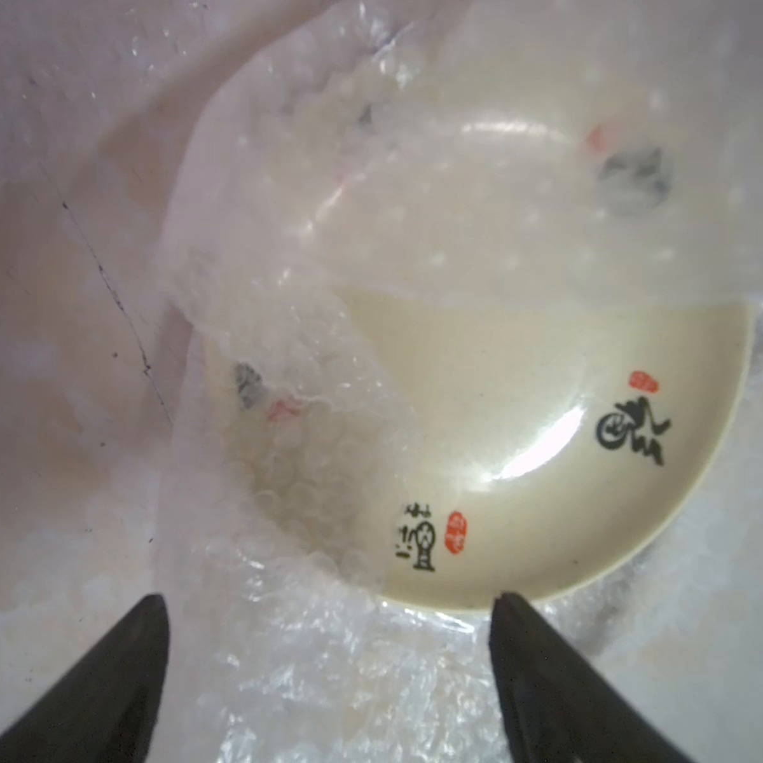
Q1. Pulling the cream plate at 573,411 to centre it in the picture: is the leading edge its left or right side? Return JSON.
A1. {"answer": "left"}

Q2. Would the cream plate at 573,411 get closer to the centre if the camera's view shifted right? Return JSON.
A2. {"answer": "yes"}

